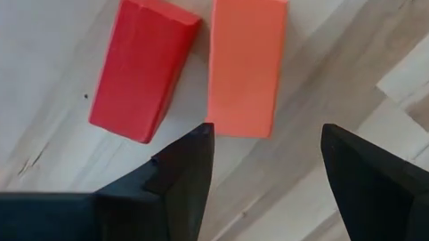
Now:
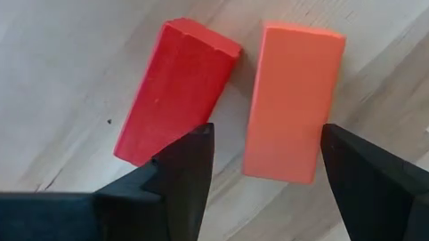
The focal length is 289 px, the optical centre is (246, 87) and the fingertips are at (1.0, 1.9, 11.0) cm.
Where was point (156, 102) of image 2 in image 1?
[122, 72]
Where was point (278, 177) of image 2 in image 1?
[240, 134]
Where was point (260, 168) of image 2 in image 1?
[223, 127]
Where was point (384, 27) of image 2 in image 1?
out of view
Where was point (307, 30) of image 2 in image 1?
out of view
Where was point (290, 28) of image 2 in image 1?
out of view
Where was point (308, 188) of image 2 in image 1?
[274, 145]
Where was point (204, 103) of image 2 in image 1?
[166, 71]
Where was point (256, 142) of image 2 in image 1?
[217, 104]
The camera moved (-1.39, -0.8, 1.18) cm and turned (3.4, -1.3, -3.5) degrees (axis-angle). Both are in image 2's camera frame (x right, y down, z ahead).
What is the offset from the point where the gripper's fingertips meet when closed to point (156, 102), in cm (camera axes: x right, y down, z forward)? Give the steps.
Match in image 1: (122, 72)
Lens distortion: small
Without the rotation = (122, 72) rotated by (-3.4, 1.3, 3.5) degrees = (131, 82)
Shift in x = 131 - 156 = -25 px
Pixels from centre = 131 - 246 = -115 px
Depth = (focal length * move right - pixels from centre * move ahead) / shift = (289 * (-1.39) - (-115) * 1.18) / (-25) = (-401.71 - (-135.7)) / (-25) = -266.01 / (-25) = 10.6 cm
Right of the camera = (x - centre x) * depth / focal length = (156 - 246) * 10.6 / 289 = -3.3 cm
Down from the camera = (y - centre y) * depth / focal length = (102 - 87) * 10.6 / 289 = 0.6 cm
Offset = (right, down, depth) - fingertips = (-3.3, 0.6, 10.6) - (1.0, 1.9, 11.0) = (-4.3, -1.3, -0.4) cm
Between the fingers? maybe
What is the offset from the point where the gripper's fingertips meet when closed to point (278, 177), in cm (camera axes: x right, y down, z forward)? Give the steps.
Match in image 1: (240, 134)
Lens distortion: small
Without the rotation = (240, 134) rotated by (-3.4, 1.3, 3.5) degrees = (243, 152)
Shift in x = 243 - 278 = -35 px
Pixels from centre = 243 - 246 = -3 px
Depth = (focal length * move right - pixels from centre * move ahead) / shift = (289 * (-1.39) - (-3) * 1.18) / (-35) = (-401.71 - (-3.54)) / (-35) = -398.17 / (-35) = 11.4 cm
Right of the camera = (x - centre x) * depth / focal length = (278 - 246) * 11.4 / 289 = 1.3 cm
Down from the camera = (y - centre y) * depth / focal length = (177 - 87) * 11.4 / 289 = 3.6 cm
Offset = (right, down, depth) - fingertips = (1.3, 3.6, 11.4) - (1.0, 1.9, 11.0) = (0.3, 1.7, 0.4) cm
Between the fingers? maybe
